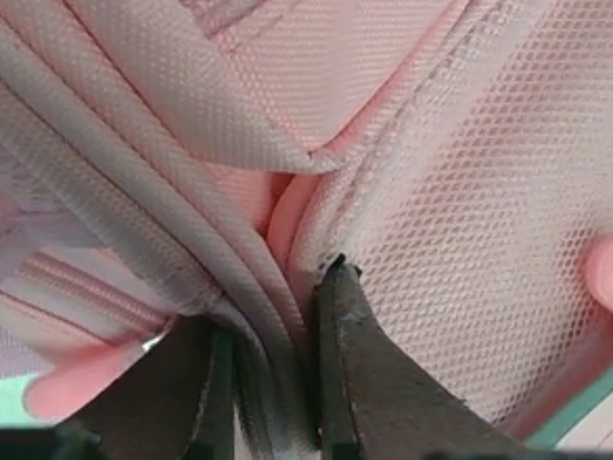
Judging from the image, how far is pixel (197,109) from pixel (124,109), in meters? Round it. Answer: 0.01m.
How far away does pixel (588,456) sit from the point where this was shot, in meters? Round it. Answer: 0.04m.
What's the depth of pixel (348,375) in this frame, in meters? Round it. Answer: 0.10m.
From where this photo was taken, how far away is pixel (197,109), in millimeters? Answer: 109mm.
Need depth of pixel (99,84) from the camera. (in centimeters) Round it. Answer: 10cm.
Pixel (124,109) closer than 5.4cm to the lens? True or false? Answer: False.
